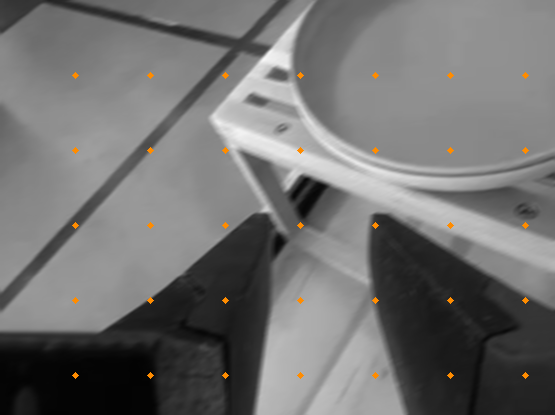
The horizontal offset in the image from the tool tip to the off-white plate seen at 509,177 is 8.5 cm right.
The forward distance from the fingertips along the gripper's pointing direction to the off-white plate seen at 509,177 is 9.6 cm.
